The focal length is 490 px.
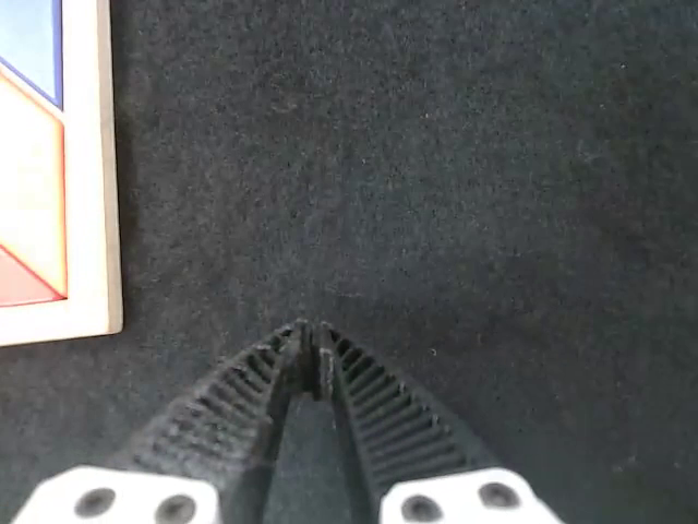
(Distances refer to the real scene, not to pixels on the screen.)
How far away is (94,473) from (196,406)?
21 millimetres

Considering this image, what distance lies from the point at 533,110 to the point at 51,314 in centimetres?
14.0

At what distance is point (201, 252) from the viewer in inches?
5.32

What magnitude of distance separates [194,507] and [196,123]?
0.330 feet

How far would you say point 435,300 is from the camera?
0.439ft

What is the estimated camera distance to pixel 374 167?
137 mm

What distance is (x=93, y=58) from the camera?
13.4 centimetres

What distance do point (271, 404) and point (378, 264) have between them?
0.173 ft

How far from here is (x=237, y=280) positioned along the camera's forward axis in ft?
0.441

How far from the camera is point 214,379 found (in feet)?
0.328

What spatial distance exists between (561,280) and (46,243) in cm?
13.6

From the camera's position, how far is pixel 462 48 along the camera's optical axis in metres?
0.141

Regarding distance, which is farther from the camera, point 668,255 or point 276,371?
point 668,255

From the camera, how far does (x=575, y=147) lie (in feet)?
0.450

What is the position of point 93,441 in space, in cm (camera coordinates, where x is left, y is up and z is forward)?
(6.6, -4.9, 13.1)

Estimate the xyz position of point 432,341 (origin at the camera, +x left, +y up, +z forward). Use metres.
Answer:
(-0.024, -0.023, 0.133)

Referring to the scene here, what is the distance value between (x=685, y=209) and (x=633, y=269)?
22mm

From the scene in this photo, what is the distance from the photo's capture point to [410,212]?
136 mm

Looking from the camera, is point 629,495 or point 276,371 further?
point 629,495

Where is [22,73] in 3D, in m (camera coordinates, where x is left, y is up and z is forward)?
(0.089, 0.050, 0.137)

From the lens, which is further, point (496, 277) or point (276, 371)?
point (496, 277)
